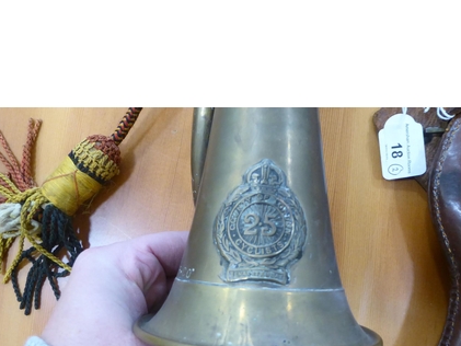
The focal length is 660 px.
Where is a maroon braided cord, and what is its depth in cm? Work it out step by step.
Position in the image: (126, 125)
Opposite edges: (114, 141), (137, 107)
Apparent span = √((137 − 114)² + (141 − 107)²) = 41 px
Physical span ≈ 2.6 cm
Depth = focal length × physical span / apparent span = 660 × 2.6 / 41 = 41.9 cm
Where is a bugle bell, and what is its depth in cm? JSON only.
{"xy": [260, 250], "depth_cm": 29.6}
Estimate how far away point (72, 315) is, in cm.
33.3
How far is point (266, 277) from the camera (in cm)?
29.5
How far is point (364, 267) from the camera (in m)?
0.425
